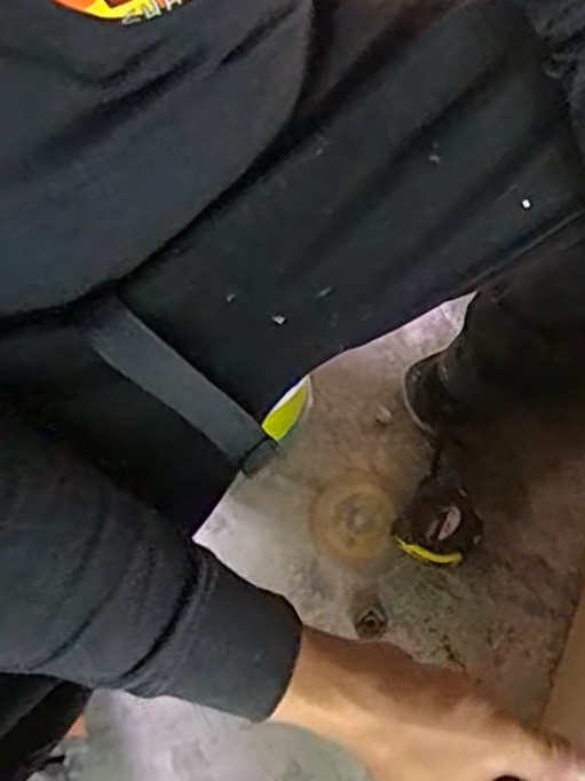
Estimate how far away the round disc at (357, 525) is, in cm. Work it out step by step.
Endpoints: (352, 473), (352, 567)
Real span ≈ 9.0 cm
Span in the image = 567 - 473 = 94 px
Focal length ≈ 790 px
Depth = focal length × real span / span in the image = 790 × 9.0 / 94 = 75.6 cm
